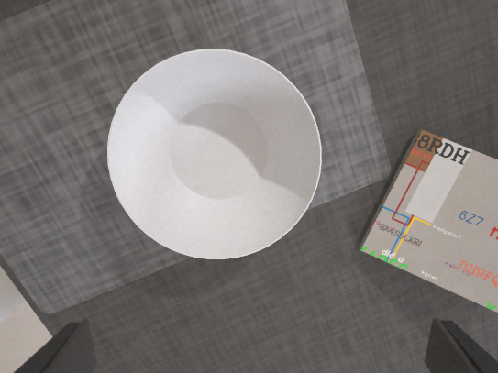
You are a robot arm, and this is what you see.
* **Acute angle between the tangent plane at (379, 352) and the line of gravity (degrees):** 90
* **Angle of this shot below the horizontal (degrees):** 75
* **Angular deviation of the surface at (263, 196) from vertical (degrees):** 44
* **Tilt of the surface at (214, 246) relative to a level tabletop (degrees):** 67
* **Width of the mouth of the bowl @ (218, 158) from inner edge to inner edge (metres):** 0.172
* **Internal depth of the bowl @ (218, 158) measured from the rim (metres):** 0.058
